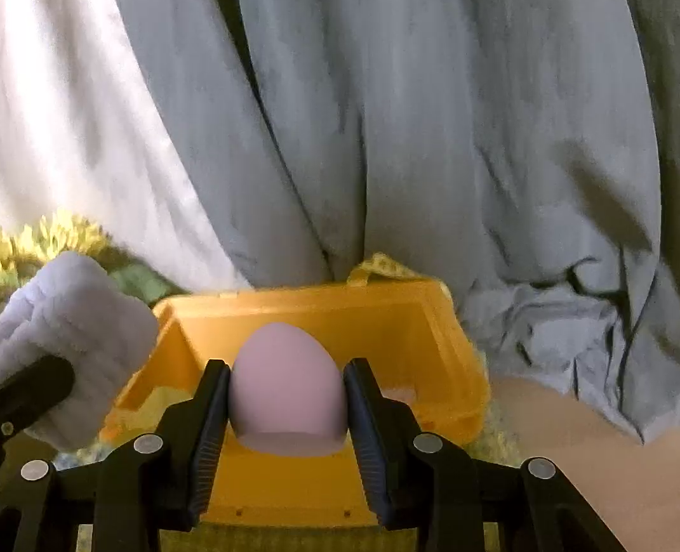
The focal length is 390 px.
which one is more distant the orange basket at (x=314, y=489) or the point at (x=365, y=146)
The point at (x=365, y=146)

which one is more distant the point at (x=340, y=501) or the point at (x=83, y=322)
The point at (x=340, y=501)

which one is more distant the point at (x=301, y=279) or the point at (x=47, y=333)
The point at (x=301, y=279)

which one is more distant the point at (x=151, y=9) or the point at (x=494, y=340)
The point at (x=494, y=340)

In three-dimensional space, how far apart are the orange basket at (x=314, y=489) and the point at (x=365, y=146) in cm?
31.9 cm

